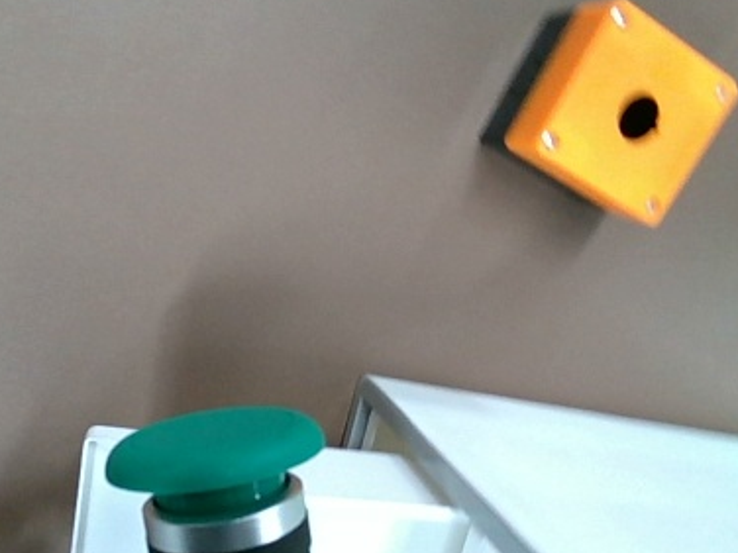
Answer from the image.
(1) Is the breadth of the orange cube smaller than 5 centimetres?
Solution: Nope.
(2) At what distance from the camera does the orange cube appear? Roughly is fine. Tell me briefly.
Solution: It's roughly 34 centimetres from the lens.
